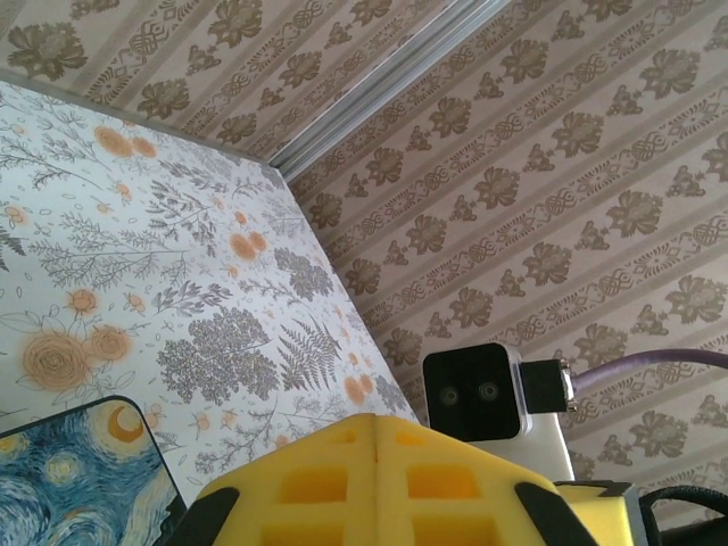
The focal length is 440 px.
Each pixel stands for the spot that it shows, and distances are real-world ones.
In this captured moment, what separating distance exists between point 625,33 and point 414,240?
0.424m

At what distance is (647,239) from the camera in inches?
24.29

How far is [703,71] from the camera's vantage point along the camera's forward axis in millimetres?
587

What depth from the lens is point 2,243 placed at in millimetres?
313

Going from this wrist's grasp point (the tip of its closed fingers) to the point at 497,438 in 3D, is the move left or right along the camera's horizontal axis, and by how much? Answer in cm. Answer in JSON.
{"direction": "right", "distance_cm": 5.1}

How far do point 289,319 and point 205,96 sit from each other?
0.321 m

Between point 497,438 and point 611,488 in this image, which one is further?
point 497,438

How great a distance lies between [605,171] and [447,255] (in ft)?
0.855

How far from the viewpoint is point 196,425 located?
363 millimetres

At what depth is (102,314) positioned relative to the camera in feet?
1.144

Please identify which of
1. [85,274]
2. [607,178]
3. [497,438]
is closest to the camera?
[497,438]

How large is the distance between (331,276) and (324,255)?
0.046 metres

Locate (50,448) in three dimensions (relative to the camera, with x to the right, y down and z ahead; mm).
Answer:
(-146, 81, 202)

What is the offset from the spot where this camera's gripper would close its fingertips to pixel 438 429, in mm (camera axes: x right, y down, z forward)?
(29, 34, 99)

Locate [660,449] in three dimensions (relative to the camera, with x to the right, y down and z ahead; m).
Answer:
(0.411, 0.248, 0.616)

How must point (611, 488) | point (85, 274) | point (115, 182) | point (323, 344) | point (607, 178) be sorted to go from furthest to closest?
point (607, 178), point (323, 344), point (115, 182), point (85, 274), point (611, 488)

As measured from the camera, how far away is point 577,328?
65.4cm

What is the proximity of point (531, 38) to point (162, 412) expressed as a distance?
70.3 cm

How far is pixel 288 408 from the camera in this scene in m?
0.466

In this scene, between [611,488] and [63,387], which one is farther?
[63,387]

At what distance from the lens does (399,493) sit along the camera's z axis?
62mm

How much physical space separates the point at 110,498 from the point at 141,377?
14.8 centimetres

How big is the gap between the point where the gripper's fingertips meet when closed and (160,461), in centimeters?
20.1

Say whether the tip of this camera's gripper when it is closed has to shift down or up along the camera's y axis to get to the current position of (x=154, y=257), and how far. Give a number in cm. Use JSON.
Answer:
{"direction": "up", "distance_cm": 5.0}

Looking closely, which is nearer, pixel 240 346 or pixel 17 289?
pixel 17 289

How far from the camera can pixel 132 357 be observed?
35.0 centimetres

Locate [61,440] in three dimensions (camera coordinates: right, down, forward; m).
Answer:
(-0.145, 0.079, 0.207)
